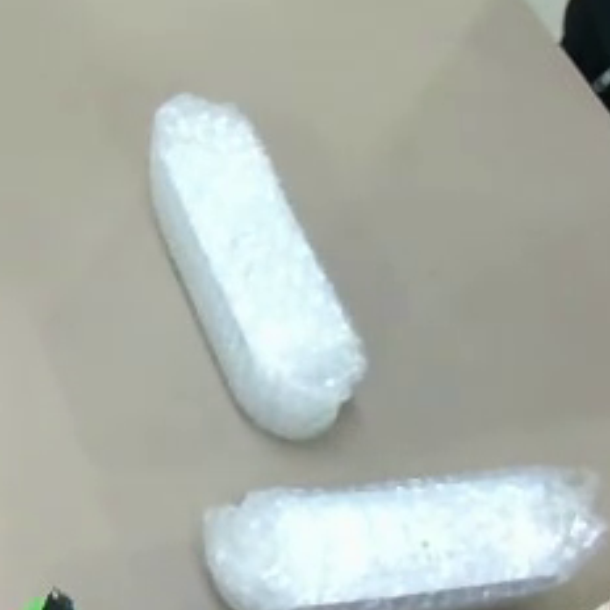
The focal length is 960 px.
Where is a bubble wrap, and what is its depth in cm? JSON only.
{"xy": [282, 337], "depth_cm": 42.9}
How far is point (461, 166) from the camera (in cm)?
57.0
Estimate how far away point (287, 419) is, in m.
0.45
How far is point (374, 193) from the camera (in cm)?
55.5
